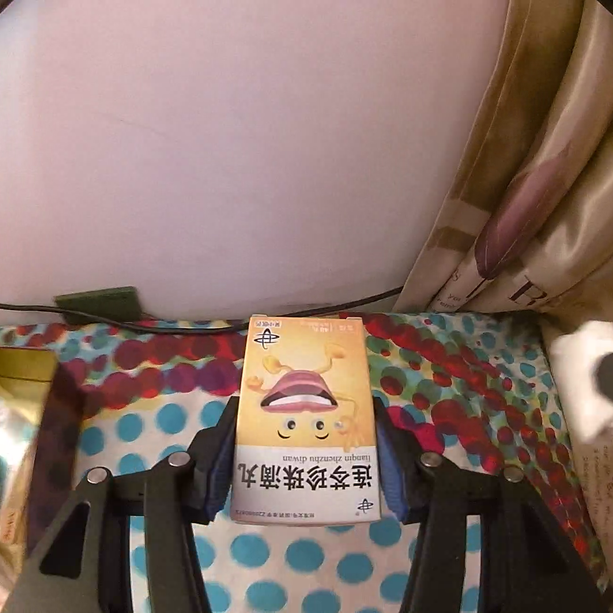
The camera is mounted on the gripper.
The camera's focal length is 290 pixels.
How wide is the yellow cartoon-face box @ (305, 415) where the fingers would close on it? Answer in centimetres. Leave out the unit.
5.2
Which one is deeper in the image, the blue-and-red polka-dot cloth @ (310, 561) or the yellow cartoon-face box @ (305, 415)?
blue-and-red polka-dot cloth
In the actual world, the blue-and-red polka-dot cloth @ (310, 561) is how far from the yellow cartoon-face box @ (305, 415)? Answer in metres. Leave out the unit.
0.117
